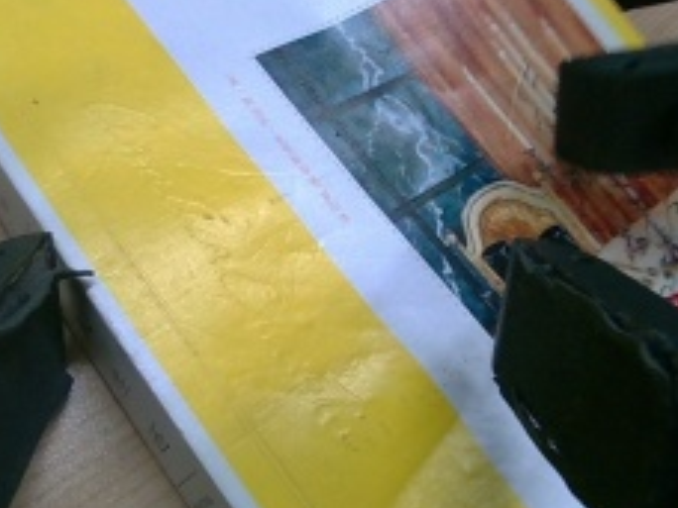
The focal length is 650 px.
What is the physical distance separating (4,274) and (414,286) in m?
0.071

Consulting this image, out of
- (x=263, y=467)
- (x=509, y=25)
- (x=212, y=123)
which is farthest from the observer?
(x=509, y=25)

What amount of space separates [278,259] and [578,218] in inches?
2.82

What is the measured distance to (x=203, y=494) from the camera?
0.091 m

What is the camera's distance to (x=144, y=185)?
10.5 cm

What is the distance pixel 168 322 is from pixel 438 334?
0.047 m

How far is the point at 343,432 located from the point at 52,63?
0.080 metres

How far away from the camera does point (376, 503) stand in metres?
0.096

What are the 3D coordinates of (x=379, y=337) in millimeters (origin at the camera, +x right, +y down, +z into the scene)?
(6, 14, 111)

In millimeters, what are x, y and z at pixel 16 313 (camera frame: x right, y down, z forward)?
(-37, 7, 69)

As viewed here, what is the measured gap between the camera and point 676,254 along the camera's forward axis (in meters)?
0.154

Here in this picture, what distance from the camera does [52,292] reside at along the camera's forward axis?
0.253ft

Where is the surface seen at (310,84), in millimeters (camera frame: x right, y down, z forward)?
(-6, -34, 133)

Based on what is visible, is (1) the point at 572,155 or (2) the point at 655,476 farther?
(1) the point at 572,155

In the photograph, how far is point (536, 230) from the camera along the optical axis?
0.140 meters

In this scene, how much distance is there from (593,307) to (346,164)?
6.0 cm

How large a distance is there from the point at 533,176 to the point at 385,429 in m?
0.071

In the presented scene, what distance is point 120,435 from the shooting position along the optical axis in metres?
0.098

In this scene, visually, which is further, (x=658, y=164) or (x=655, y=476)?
(x=658, y=164)

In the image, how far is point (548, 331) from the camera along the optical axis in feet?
0.283

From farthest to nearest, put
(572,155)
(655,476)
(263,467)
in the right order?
1. (572,155)
2. (263,467)
3. (655,476)

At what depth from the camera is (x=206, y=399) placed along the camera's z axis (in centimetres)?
9.2
